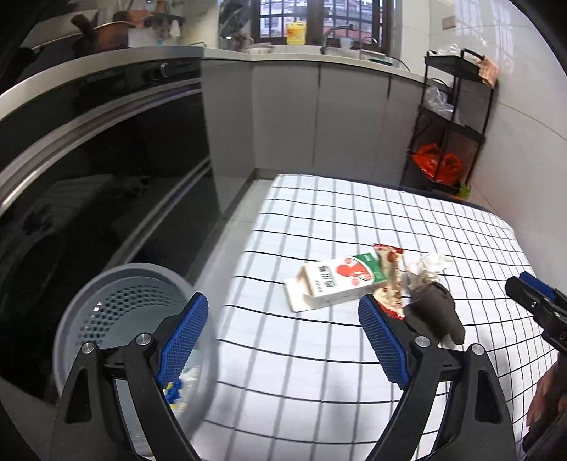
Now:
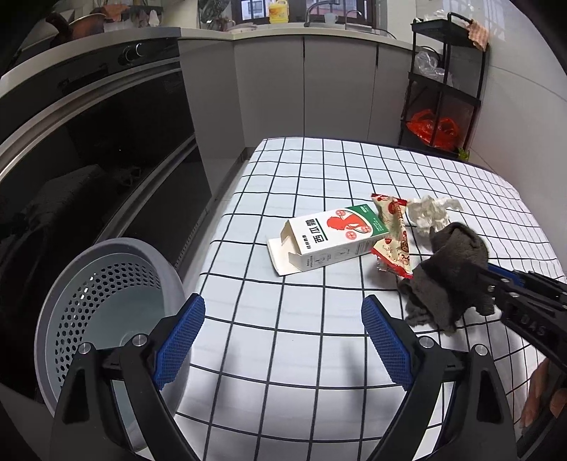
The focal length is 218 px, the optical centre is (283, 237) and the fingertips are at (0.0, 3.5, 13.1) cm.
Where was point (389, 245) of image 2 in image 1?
[386, 294]
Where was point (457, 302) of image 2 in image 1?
[435, 332]
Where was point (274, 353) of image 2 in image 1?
[287, 374]
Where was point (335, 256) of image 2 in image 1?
[341, 297]
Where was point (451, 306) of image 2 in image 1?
[432, 334]
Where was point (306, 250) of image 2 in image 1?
[318, 293]
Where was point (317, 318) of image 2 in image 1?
[325, 348]
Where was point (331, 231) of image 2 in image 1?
[339, 277]
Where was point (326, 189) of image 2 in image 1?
[336, 233]
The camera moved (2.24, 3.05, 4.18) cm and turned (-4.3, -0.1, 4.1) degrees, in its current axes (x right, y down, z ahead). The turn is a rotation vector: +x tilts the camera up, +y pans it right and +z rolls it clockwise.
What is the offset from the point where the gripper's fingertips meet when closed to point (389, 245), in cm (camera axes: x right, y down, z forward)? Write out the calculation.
Same point in image 1: (386, 294)
Lens distortion: too large to triangulate
Depth ≈ 18.8 cm
Right of the camera ≈ 10.0 cm
Down from the camera ≈ 0.8 cm
Offset = (right, down, depth) - fingertips = (10.0, 0.8, 18.8) - (0.0, 3.5, 13.1) = (10.0, -2.7, 5.7) cm
Would the fingertips close on that exact spot? no
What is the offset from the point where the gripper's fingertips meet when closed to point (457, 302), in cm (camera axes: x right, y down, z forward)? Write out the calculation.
Same point in image 1: (435, 332)
Lens distortion: too large to triangulate
Depth ≈ 15.7 cm
Right of the camera ≈ 17.2 cm
Down from the camera ≈ 6.4 cm
Offset = (right, down, depth) - fingertips = (17.2, 6.4, 15.7) - (0.0, 3.5, 13.1) = (17.2, 2.9, 2.6) cm
Would the fingertips close on that exact spot? no
